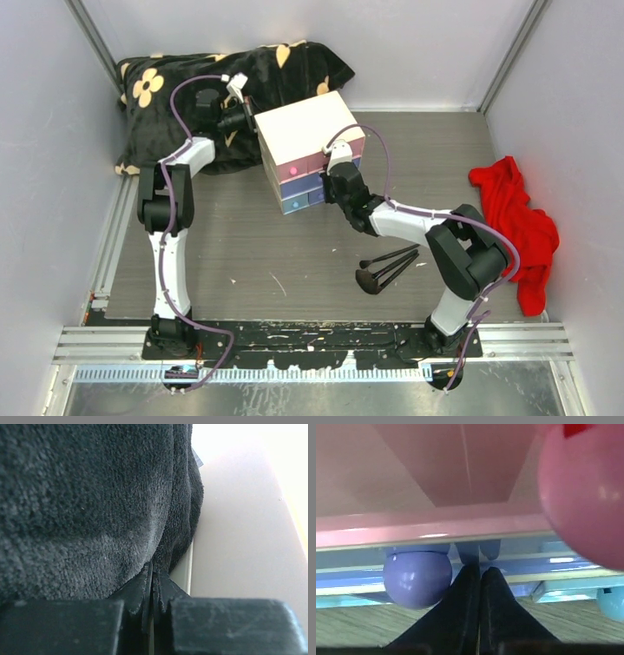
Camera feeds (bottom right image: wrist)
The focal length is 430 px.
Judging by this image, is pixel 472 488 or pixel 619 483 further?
pixel 472 488

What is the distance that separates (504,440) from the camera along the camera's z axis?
6.2cm

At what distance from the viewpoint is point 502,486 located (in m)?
0.076

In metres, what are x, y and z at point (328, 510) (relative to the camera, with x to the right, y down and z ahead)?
(-0.028, -0.006, 0.086)

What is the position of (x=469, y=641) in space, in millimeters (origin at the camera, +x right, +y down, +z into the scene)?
(0, 18, 80)

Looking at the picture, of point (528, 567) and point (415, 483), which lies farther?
point (528, 567)

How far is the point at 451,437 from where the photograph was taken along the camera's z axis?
61 mm

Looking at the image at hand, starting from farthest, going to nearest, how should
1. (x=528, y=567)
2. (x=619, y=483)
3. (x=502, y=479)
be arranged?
(x=528, y=567), (x=502, y=479), (x=619, y=483)

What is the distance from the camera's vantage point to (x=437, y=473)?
7.1cm

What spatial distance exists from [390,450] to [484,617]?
0.049m

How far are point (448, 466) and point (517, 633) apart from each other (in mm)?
35

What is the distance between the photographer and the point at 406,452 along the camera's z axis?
0.065m

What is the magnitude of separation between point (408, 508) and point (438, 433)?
0.090 ft

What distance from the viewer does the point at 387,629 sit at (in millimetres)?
238

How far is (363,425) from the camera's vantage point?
0.191 feet

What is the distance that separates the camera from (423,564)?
12.5 centimetres

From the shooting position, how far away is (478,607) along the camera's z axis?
0.351 feet

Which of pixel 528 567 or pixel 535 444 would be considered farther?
pixel 528 567

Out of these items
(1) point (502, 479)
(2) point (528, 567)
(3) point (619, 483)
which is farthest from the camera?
(2) point (528, 567)

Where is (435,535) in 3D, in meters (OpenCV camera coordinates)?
(-0.007, -0.001, 0.088)

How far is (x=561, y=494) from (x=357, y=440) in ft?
0.098
